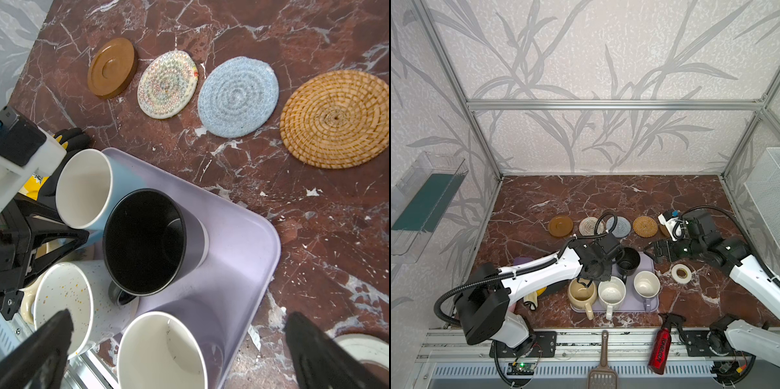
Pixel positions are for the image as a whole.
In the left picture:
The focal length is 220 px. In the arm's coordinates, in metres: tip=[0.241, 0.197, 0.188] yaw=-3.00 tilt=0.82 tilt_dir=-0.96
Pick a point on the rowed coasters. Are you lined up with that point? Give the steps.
Rowed coasters: pixel (238, 97)
Going straight down, the gripper lands at: (241, 279)
Gap right in the image ≈ 0.014 m
Gap up in the image ≈ 0.213 m
Image right, in the arm's axes = (cos(yaw), sin(yaw)) = (cos(-3.00), sin(-3.00)) = (-0.990, -0.141)
Image up, in the arm's axes = (-sin(yaw), cos(yaw)) = (0.141, -0.990)
Move = gap right * image right + gap up * image up = 0.014 * (-0.990, -0.141) + 0.213 * (0.141, -0.990) = (0.016, -0.213) m
Goal = tip + move = (0.241, 0.197) + (0.016, -0.213) = (0.257, -0.016) m
Distance to move = sqrt(0.016^2 + (-0.213)^2) = 0.214 m
Lined up (within 0.02 m)? 0.214 >= 0.02, so no
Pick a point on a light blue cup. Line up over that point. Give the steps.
Light blue cup: pixel (85, 188)
Going straight down, the gripper lands at: (241, 279)
Gap right in the image ≈ -0.168 m
Gap up in the image ≈ 0.102 m
Image right, in the arm's axes = (cos(yaw), sin(yaw)) = (cos(-3.00), sin(-3.00)) = (-0.990, -0.141)
Image up, in the arm's axes = (-sin(yaw), cos(yaw)) = (0.141, -0.990)
Move = gap right * image right + gap up * image up = -0.168 * (-0.990, -0.141) + 0.102 * (0.141, -0.990) = (0.181, -0.077) m
Goal = tip + move = (0.241, 0.197) + (0.181, -0.077) = (0.422, 0.120) m
Distance to move = sqrt(0.181^2 + (-0.077)^2) = 0.197 m
Lined up before the move (within 0.02 m)? 0.197 >= 0.02, so no
